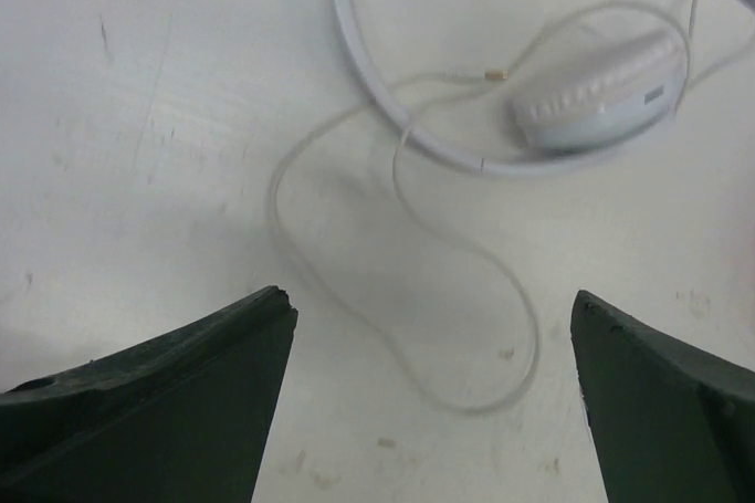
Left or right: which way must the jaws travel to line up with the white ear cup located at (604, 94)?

right

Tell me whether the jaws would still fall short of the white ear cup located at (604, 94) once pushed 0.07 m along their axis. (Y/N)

Y

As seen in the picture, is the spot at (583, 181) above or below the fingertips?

above

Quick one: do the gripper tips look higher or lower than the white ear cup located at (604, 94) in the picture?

lower

